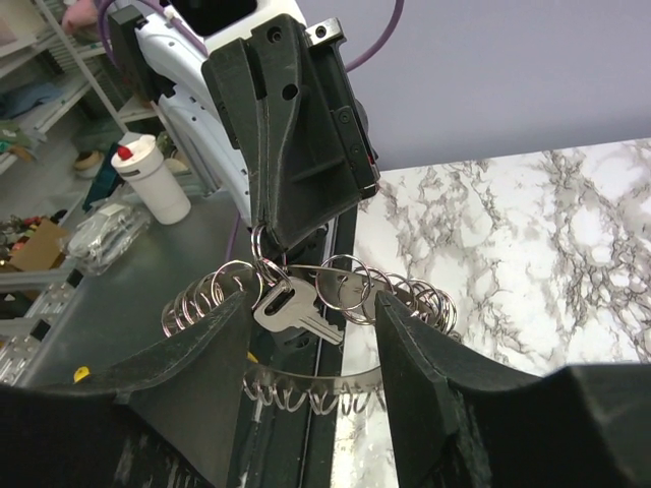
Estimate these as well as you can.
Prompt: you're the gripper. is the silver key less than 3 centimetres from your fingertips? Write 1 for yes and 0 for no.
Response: 1

